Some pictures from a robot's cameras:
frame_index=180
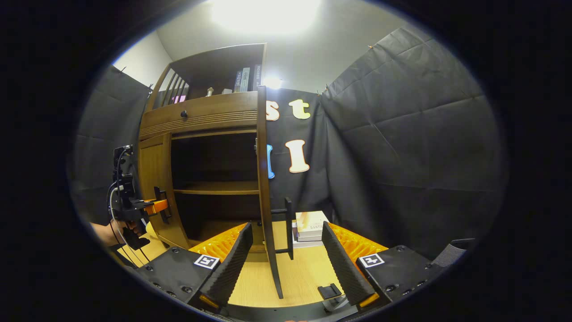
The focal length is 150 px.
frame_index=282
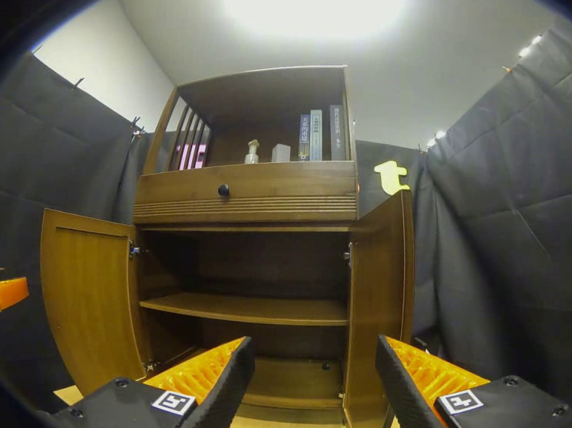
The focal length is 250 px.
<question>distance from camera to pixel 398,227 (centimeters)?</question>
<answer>about 21.0 cm</answer>
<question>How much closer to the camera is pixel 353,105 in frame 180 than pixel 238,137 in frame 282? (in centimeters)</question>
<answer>18.6 cm</answer>
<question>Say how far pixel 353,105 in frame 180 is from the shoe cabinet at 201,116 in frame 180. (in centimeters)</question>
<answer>about 88.9 cm</answer>
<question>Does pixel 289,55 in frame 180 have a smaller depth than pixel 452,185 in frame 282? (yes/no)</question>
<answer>no</answer>
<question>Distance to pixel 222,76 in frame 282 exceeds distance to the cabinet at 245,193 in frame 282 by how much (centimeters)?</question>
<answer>about 16.6 cm</answer>
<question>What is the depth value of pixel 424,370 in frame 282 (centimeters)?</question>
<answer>about 8.2 cm</answer>
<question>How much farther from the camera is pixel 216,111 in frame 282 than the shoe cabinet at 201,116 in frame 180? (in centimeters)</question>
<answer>48.6 cm</answer>
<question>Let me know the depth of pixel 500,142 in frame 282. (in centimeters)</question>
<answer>about 62.4 cm</answer>
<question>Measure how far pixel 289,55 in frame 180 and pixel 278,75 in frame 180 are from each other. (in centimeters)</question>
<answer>about 40.5 cm</answer>
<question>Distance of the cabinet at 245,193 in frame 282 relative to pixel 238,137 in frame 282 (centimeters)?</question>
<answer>about 60.6 cm</answer>
